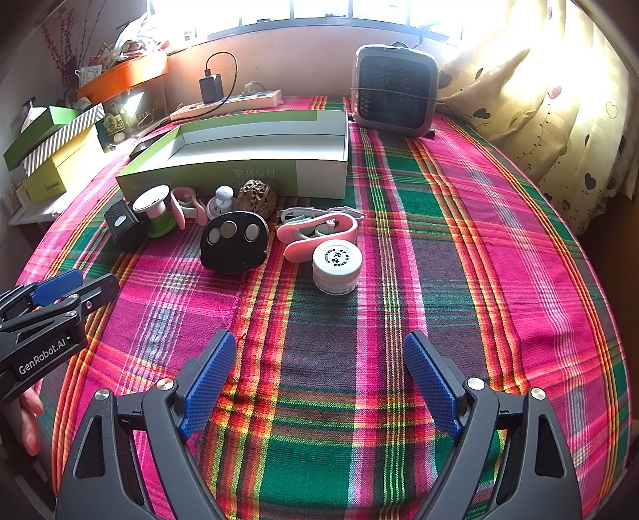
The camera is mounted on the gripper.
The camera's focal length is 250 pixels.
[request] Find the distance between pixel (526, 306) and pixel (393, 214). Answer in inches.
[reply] Straight line: 4.9 in.
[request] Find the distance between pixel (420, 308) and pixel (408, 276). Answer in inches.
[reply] Straight line: 0.9 in.
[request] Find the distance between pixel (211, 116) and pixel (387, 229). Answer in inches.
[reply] Straight line: 18.4 in.
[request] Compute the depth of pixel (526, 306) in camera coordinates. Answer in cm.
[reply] Estimated at 12.7 cm.
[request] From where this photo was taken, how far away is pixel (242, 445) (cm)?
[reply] That's 8.6 cm.
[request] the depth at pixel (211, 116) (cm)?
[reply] Around 41.3 cm.
